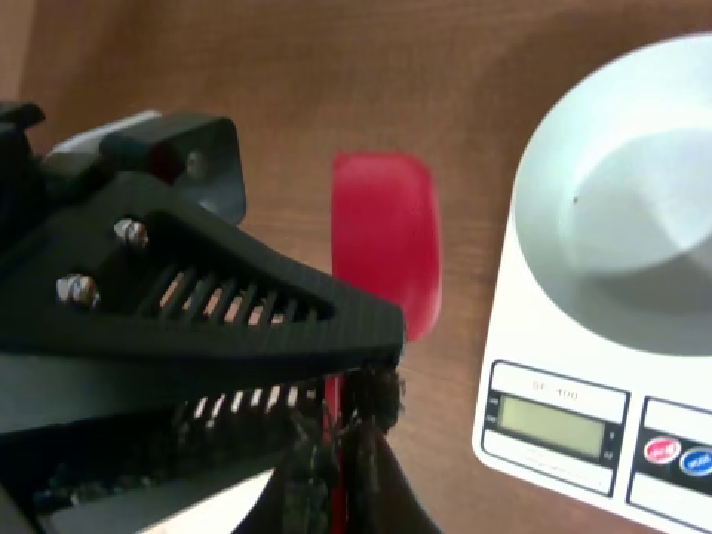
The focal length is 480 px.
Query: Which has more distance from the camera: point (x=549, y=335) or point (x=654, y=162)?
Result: Point (x=549, y=335).
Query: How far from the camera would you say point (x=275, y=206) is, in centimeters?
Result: 40.0 cm.
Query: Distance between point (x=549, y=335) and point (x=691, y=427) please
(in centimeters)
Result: 7.2 cm.
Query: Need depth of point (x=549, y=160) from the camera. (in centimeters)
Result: 22.0 cm.
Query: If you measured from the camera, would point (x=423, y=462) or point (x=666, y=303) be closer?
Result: Point (x=666, y=303).
